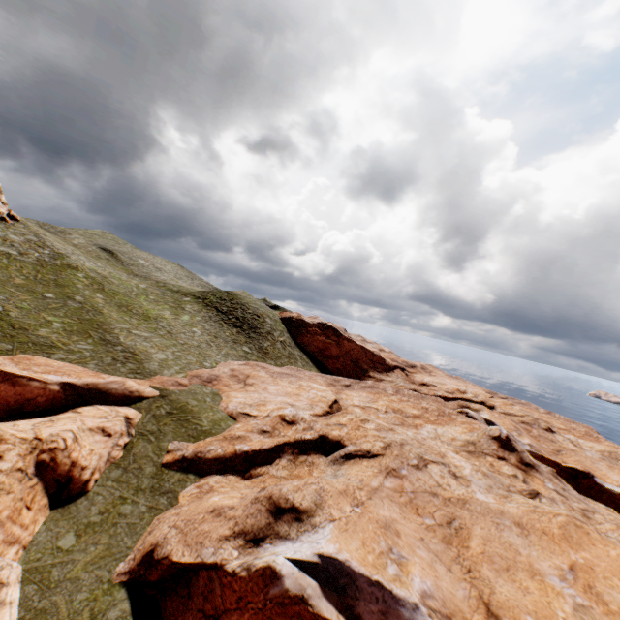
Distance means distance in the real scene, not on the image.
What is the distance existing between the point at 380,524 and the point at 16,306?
1386 inches

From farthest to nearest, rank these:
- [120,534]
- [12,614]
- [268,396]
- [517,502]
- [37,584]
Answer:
[268,396] > [517,502] > [120,534] > [37,584] > [12,614]

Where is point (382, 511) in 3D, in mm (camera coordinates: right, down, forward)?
(3951, 11056, 16969)

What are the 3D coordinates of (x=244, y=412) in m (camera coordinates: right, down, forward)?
(-6.02, 9.40, 28.52)

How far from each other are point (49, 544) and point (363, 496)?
50.4ft

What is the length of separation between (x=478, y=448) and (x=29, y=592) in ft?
117

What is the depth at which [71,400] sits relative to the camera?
837 inches

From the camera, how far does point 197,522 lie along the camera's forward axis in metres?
15.7

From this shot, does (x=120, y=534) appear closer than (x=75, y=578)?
No

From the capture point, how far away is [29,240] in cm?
4209

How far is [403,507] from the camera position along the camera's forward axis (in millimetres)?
19406

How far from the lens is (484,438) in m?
33.9

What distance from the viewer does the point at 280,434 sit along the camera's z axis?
82.2ft

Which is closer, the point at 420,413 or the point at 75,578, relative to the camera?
the point at 75,578

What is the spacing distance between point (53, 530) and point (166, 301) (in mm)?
37045

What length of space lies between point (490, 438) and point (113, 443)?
35451 millimetres

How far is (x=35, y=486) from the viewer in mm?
15391

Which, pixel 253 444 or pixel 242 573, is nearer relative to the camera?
pixel 242 573

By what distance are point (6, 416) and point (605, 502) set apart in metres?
56.4

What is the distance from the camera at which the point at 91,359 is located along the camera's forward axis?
2692 cm

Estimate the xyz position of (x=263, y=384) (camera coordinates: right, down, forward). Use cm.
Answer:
(-538, 849, 3550)

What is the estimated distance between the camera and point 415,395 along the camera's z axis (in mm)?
44688

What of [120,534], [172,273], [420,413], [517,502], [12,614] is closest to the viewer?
[12,614]
